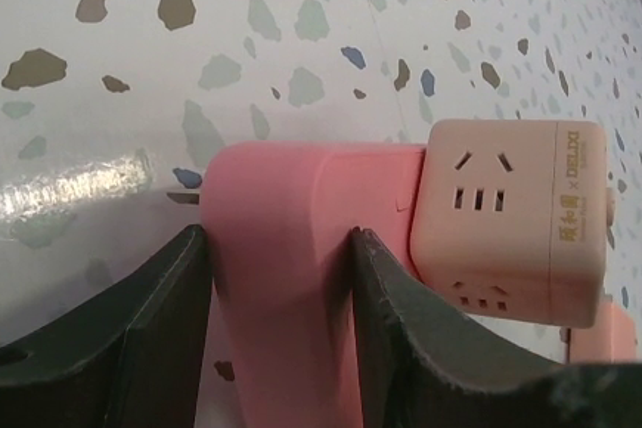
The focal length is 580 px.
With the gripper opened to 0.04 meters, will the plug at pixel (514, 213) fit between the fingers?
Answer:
no
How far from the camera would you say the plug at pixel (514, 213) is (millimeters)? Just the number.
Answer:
174
